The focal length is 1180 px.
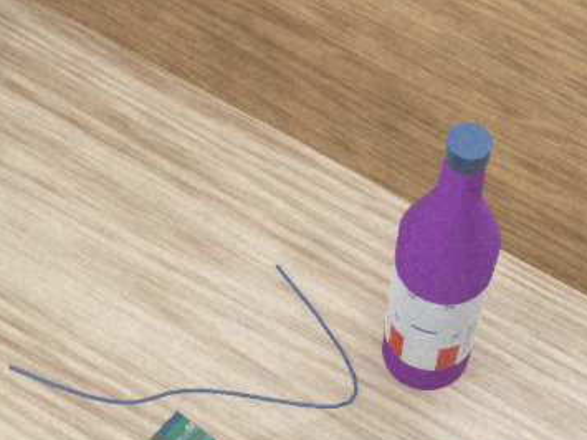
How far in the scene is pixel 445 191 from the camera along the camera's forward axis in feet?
2.577

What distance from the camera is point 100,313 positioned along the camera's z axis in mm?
1028

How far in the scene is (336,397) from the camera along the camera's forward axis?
0.983 m

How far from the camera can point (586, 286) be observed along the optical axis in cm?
144.1

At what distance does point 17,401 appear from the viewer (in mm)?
985
